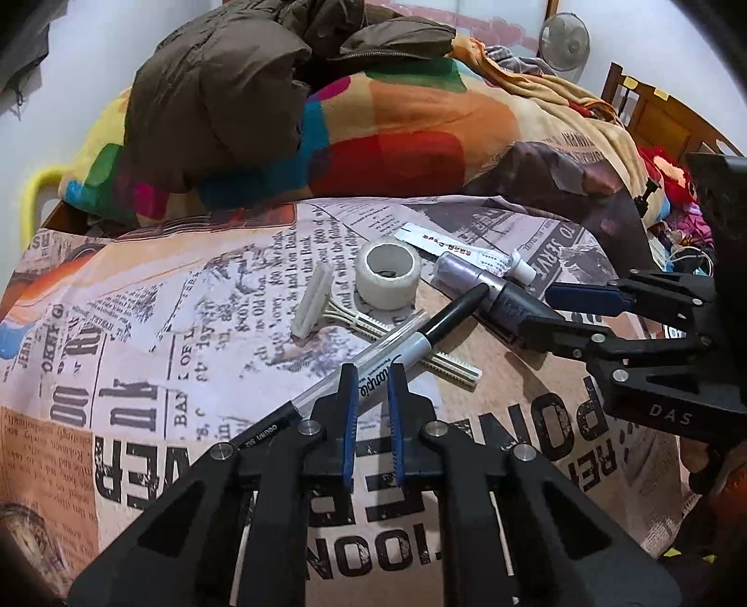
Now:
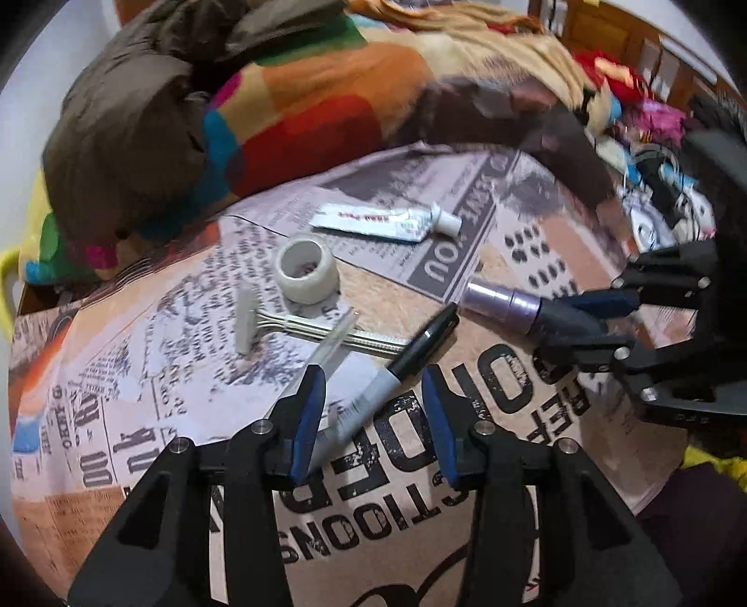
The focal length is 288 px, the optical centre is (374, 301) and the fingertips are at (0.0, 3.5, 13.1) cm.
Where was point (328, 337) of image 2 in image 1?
[398, 345]
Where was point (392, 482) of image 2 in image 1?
[427, 511]
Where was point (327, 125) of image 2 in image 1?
[417, 153]
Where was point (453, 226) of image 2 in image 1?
[528, 274]
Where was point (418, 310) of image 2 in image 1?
[485, 343]
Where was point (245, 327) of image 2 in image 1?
[312, 310]
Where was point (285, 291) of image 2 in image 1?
[361, 288]
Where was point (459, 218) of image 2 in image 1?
[533, 269]
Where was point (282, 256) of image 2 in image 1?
[370, 252]
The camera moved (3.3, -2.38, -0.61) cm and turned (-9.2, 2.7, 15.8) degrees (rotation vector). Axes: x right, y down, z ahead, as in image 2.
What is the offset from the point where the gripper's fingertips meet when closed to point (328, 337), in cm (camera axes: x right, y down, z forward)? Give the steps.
Match in image 1: (398, 345)
Lens distortion: small
Corrected for the turn = (398, 345) rotated by (9.2, -2.7, -15.8) degrees = (389, 293)
Disparity in x = 389 - 328 = 61 px
Pixels from centre = 389 - 374 = 15 px
Depth = (focal length · move right - pixels from centre · move ahead) / disparity = (288 · 3.3 - 15 · (-0.61)) / 61 = (950.4 - (-9.15)) / 61 = 959.55 / 61 = 15.7 cm
Right of the camera = (x - centre x) · depth / focal length = (328 - 374) · 15.7 / 288 = -2.5 cm
Down from the camera = (y - centre y) · depth / focal length = (337 - 301) · 15.7 / 288 = 2.0 cm
Offset = (right, down, depth) - fingertips = (-2.5, 2.0, 15.7) - (0.0, 3.5, 13.1) = (-2.5, -1.5, 2.6) cm
Between the fingers? no
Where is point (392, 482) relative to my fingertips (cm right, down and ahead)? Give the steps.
Match in image 1: (427, 511)
Lens distortion: too large to triangulate
Depth ≈ 12.6 cm
Right of the camera ≈ 1.0 cm
Down from the camera ≈ 9.3 cm
Offset = (right, down, depth) - fingertips = (1.0, 9.3, 12.6) - (0.0, 3.5, 13.1) = (1.0, 5.8, -0.5) cm
Between the fingers? no
